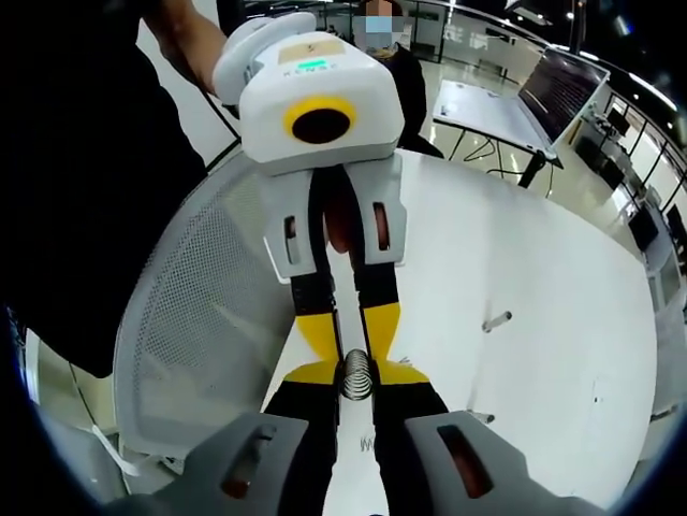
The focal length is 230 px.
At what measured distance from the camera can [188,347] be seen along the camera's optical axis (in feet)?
0.654

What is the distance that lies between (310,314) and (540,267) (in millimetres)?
426

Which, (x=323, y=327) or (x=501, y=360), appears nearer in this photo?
(x=323, y=327)

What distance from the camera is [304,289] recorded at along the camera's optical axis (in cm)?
12.1

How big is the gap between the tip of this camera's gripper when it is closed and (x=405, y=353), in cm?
16.1

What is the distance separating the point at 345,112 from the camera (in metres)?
0.068

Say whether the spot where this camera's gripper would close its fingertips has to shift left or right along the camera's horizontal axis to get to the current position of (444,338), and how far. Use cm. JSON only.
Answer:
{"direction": "right", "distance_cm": 11.7}

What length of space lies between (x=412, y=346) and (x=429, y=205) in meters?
0.251

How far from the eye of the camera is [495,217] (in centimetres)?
37.8

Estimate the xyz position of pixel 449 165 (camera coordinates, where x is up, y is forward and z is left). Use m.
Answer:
(0.226, 0.459, -0.222)

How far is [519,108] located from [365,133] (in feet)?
2.078

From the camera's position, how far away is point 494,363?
0.812 ft

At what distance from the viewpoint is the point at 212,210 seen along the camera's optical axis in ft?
0.720

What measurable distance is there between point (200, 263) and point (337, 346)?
196 millimetres

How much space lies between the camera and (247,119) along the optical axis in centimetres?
6.8

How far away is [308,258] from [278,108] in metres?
0.077

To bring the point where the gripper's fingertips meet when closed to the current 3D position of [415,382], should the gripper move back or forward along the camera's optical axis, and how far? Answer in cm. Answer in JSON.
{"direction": "back", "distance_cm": 4.3}

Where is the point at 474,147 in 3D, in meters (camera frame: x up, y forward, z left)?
(1.000, 1.592, -1.060)

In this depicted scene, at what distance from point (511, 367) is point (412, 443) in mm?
305

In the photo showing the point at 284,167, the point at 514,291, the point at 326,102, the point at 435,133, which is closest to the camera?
the point at 326,102

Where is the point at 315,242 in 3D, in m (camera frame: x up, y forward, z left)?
(0.011, 0.125, 0.021)

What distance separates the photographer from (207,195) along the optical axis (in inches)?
8.23

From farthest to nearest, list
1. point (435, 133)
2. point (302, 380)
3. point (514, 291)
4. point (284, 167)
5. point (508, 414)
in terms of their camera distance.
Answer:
point (435, 133), point (514, 291), point (508, 414), point (284, 167), point (302, 380)

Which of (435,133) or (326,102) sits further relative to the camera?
(435,133)

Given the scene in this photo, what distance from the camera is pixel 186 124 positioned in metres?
1.204

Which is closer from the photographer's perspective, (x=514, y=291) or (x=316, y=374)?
(x=316, y=374)

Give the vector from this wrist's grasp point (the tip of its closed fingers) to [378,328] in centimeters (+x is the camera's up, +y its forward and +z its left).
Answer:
(2.5, -0.4, -1.0)
